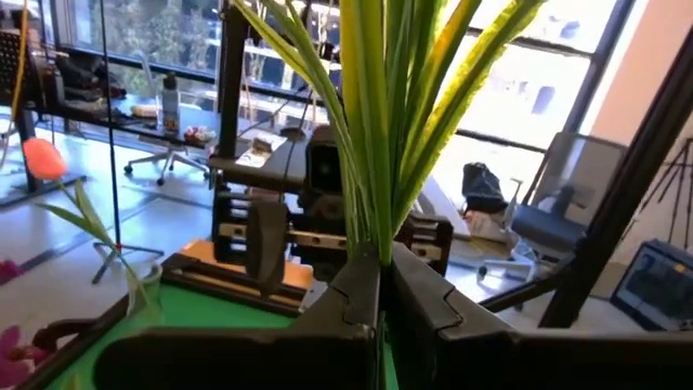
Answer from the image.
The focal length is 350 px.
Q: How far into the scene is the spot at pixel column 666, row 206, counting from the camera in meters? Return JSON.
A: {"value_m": 2.89}
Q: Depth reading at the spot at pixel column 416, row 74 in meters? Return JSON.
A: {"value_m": 0.09}
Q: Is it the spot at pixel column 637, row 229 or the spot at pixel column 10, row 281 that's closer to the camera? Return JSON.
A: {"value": "spot at pixel column 10, row 281"}
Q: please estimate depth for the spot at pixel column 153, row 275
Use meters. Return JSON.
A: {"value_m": 0.50}
